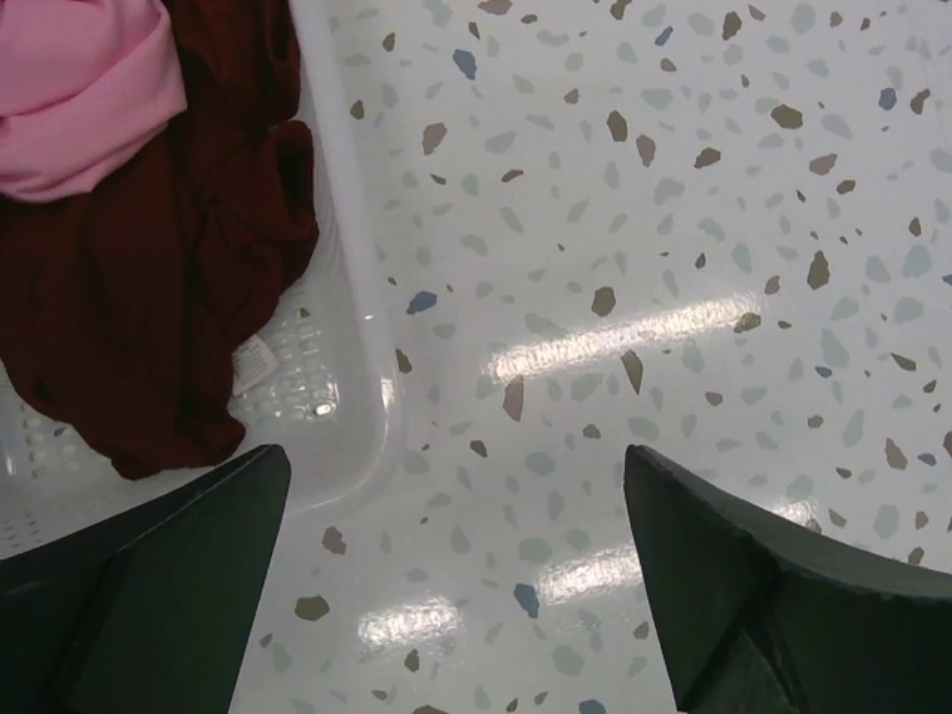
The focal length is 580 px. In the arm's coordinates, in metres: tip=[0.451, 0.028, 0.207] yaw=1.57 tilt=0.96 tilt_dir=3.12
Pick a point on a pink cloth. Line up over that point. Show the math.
Pink cloth: at (91, 73)
Spot straight below the gripper: (457, 440)
Gap right in the picture ≈ -0.173 m
Gap up in the picture ≈ 0.172 m
Picture right, in the arm's axes = (cos(yaw), sin(yaw)) = (cos(1.57), sin(1.57)) = (0.001, 1.000)
Picture up, in the arm's axes = (-sin(yaw), cos(yaw)) = (-1.000, 0.001)
Move = gap right * picture right + gap up * picture up = -0.173 * (0.001, 1.000) + 0.172 * (-1.000, 0.001) = (-0.172, -0.173) m
Goal = tip + move = (0.451, 0.028) + (-0.172, -0.173) = (0.279, -0.145) m
Length of the move = sqrt((-0.172)^2 + (-0.173)^2) = 0.244 m
Lined up to begin with (within 0.02 m)? 0.244 >= 0.02, so no
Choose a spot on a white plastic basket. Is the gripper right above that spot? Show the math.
White plastic basket: at (329, 405)
Spot straight below the gripper: (457, 440)
Gap right in the picture ≈ -0.074 m
Gap up in the picture ≈ 0.020 m
Picture right, in the arm's axes = (cos(yaw), sin(yaw)) = (cos(1.57), sin(1.57)) = (0.001, 1.000)
Picture up, in the arm's axes = (-sin(yaw), cos(yaw)) = (-1.000, 0.001)
Move = gap right * picture right + gap up * picture up = -0.074 * (0.001, 1.000) + 0.020 * (-1.000, 0.001) = (-0.020, -0.074) m
Goal = tip + move = (0.451, 0.028) + (-0.020, -0.074) = (0.431, -0.046) m
Length of the move = sqrt((-0.020)^2 + (-0.074)^2) = 0.077 m
Lined up (within 0.02 m)? 0.077 >= 0.02, so no
